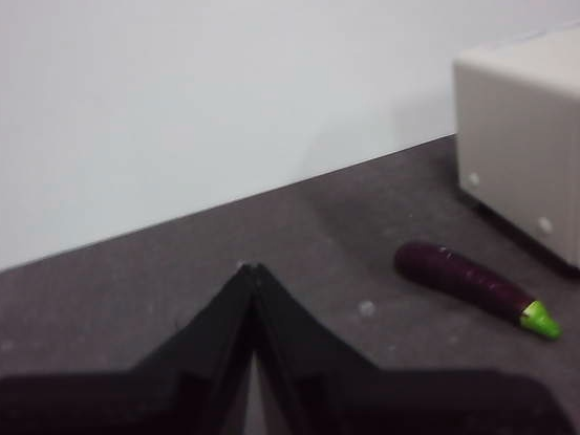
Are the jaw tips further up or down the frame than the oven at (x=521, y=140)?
down
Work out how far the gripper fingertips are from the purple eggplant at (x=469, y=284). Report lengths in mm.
approximately 394 mm
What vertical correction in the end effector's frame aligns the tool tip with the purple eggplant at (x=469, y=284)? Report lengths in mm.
down by 177 mm
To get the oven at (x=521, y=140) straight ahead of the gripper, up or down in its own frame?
down
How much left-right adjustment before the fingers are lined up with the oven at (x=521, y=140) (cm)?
right by 25.9 cm
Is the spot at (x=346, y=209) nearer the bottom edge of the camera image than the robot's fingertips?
no
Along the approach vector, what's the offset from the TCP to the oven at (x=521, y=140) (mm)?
approximately 343 mm
